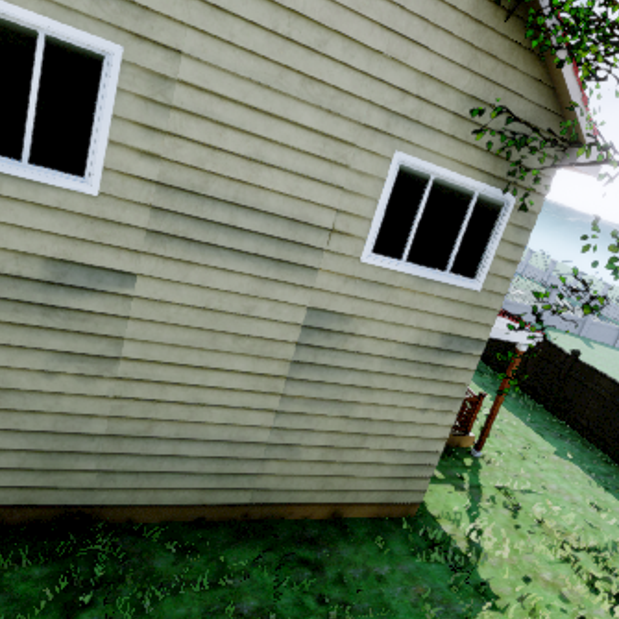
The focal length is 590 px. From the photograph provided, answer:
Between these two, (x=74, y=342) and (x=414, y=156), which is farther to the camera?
(x=414, y=156)

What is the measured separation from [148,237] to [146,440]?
2520mm

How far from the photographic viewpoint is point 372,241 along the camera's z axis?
754cm

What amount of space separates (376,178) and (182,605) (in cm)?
545

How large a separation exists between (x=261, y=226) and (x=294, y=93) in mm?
1455

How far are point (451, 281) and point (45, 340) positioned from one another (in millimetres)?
4998

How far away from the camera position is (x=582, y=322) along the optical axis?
3254cm

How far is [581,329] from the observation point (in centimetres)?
3257

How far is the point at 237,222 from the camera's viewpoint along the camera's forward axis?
22.7ft

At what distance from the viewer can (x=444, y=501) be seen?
10.3 meters

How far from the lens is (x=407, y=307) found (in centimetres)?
807

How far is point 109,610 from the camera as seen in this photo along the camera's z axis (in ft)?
21.1

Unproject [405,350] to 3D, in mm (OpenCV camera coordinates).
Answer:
(1401, 601, 8295)

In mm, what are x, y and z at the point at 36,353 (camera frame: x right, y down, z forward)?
(-2824, 515, 6744)

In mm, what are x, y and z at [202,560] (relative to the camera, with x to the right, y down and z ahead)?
(-1315, 3195, 7460)

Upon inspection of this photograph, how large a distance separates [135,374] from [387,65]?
451 cm

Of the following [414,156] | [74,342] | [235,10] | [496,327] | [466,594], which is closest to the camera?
[235,10]

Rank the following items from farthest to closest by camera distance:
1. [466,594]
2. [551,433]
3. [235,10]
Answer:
1. [551,433]
2. [466,594]
3. [235,10]

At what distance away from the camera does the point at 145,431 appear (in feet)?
24.4

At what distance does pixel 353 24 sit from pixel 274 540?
21.3ft

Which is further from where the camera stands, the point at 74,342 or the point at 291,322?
the point at 291,322

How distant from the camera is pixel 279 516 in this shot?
863 centimetres
